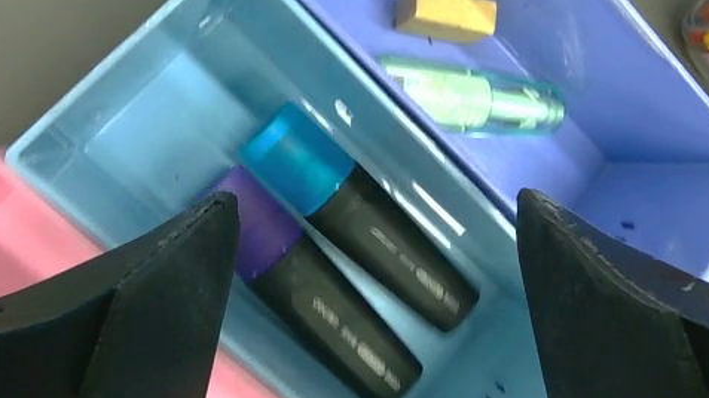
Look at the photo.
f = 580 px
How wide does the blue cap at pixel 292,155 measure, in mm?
32 mm
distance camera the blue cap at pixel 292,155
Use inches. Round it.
8 in
